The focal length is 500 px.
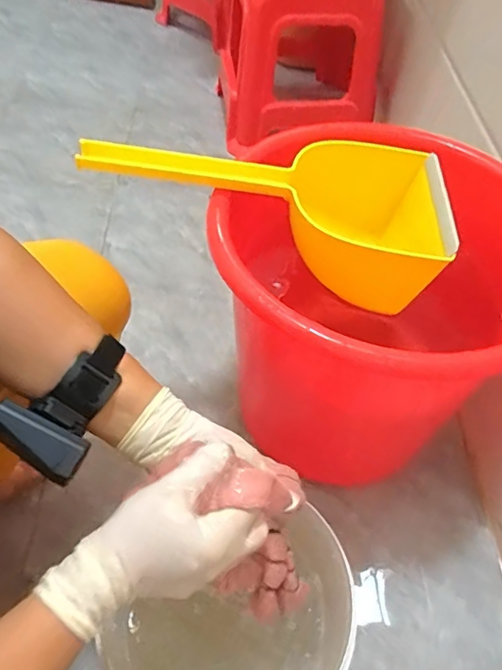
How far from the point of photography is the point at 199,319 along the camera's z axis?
0.859 metres

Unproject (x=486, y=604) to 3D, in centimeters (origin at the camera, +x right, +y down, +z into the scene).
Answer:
(28.8, 33.0, 60.0)

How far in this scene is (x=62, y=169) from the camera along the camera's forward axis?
112.3cm

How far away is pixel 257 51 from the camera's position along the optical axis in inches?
41.16

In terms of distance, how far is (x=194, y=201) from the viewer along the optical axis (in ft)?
3.582

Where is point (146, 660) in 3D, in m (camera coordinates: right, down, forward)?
(-0.099, 0.306, 0.463)

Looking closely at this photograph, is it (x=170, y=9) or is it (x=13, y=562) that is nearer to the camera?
(x=13, y=562)

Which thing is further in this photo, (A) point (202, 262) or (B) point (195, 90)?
(B) point (195, 90)

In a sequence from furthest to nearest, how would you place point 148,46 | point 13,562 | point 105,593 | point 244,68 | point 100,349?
point 148,46, point 244,68, point 13,562, point 100,349, point 105,593

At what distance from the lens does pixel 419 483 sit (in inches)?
27.52

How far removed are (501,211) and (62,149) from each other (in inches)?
38.26

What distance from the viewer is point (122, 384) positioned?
1.232ft

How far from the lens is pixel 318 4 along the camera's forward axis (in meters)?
0.956

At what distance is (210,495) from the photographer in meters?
0.325

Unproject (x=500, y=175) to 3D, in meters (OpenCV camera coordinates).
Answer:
(0.287, -0.183, 0.581)

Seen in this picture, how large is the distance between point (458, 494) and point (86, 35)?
5.010 feet

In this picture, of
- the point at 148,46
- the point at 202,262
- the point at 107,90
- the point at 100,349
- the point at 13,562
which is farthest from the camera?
the point at 148,46

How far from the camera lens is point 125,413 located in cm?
37.4

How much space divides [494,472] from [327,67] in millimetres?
1125

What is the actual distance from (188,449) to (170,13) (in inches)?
62.64

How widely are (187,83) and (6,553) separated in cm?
119.6

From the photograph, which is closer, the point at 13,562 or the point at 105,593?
the point at 105,593

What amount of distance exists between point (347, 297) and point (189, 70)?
1.083 metres
